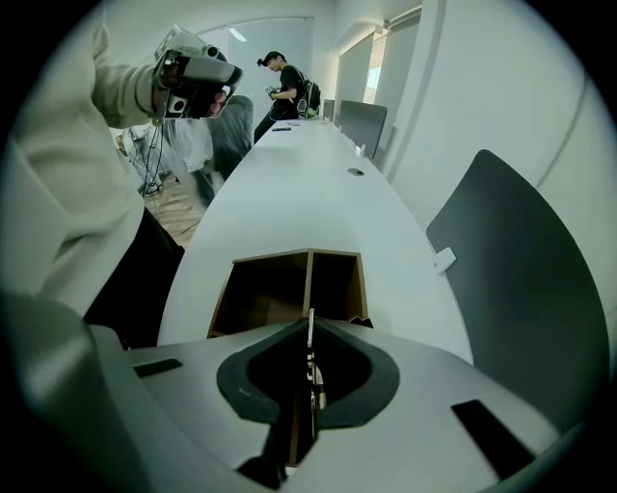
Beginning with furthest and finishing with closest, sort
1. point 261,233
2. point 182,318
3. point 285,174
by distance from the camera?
1. point 285,174
2. point 261,233
3. point 182,318

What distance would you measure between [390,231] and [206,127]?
831mm

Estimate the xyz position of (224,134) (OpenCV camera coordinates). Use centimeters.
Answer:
(-41.0, -53.5, 53.7)

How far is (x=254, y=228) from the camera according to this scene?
32.4cm

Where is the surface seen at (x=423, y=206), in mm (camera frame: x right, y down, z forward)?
(402, -138, 428)

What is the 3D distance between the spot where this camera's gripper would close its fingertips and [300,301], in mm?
124

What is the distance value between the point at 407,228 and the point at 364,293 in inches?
12.82

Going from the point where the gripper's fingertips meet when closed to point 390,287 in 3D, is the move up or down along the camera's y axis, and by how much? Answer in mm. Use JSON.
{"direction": "down", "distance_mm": 27}

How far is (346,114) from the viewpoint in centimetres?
81.3

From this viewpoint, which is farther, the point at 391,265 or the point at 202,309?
the point at 391,265

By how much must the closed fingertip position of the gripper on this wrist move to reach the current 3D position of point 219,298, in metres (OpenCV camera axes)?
(-0.105, 0.013, 0.051)

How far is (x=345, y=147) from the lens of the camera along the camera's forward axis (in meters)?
0.738

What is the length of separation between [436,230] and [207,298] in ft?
1.642

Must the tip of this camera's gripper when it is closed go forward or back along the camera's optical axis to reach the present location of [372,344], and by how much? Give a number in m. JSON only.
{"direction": "back", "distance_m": 0.040}

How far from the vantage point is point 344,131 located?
910 millimetres

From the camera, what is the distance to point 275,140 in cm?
78.2

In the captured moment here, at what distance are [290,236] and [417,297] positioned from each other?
29.1 centimetres

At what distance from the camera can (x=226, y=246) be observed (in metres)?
0.291

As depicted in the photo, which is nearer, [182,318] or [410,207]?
[182,318]

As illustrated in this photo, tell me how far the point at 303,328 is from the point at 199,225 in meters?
0.384

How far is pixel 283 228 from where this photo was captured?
1.075ft

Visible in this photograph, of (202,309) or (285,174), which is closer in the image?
(202,309)

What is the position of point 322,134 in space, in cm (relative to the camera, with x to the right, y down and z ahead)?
(9.5, -83.1, 92.8)

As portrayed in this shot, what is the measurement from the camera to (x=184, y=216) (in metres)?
1.485

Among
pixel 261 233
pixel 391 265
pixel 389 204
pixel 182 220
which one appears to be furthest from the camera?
pixel 182 220

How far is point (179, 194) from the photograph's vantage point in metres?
1.778

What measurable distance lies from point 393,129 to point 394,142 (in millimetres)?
67
